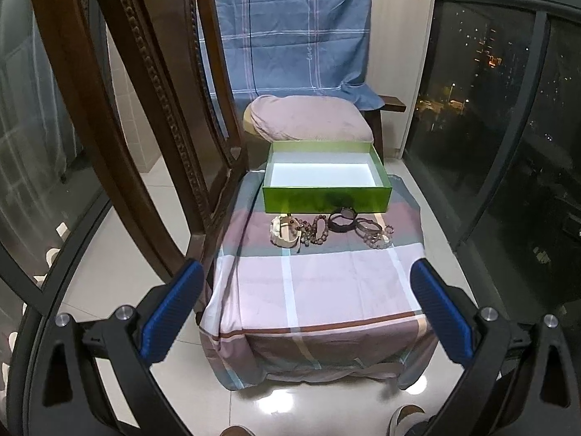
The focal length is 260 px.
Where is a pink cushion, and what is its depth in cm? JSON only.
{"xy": [288, 118], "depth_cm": 76.4}
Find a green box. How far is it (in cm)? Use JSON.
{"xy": [311, 177], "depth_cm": 65.9}
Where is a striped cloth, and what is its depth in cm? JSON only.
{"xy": [332, 310], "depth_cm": 38.0}
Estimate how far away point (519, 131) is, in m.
0.64
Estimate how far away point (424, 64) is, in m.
1.18
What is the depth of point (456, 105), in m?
1.02
